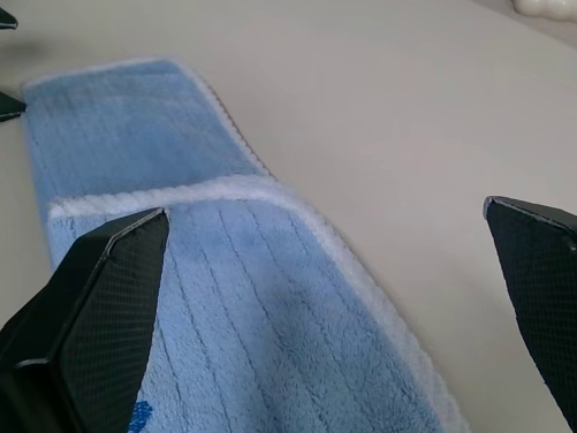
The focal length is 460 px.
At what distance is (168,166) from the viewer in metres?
0.234

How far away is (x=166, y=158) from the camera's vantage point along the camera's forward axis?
0.781ft

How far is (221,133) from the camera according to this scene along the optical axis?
26.7cm

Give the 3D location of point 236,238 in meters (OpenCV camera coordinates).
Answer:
(-0.022, 0.010, 0.198)

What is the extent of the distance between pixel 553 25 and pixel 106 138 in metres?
0.435

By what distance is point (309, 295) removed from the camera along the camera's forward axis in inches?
7.15

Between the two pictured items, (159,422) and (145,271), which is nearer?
(145,271)

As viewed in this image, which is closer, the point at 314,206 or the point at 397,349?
the point at 397,349

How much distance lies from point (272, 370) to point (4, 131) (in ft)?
0.721

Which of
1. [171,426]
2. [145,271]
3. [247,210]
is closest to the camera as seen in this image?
[145,271]

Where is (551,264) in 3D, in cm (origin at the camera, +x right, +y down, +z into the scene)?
(4.4, 0.8, 7.7)

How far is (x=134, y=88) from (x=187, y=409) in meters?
0.206

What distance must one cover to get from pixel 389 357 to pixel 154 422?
0.082 m

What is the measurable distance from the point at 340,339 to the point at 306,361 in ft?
0.049

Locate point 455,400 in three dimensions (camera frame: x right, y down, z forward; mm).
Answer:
(57, 63, 160)

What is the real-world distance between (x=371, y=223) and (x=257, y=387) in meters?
0.104

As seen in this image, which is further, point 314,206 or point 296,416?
point 314,206

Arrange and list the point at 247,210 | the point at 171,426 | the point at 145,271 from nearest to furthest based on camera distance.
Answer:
1. the point at 145,271
2. the point at 171,426
3. the point at 247,210

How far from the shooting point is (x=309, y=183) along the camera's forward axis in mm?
248

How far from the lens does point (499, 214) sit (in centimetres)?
9.5

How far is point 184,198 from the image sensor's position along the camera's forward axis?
209 mm

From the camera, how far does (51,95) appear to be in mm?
280

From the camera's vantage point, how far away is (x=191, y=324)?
171mm
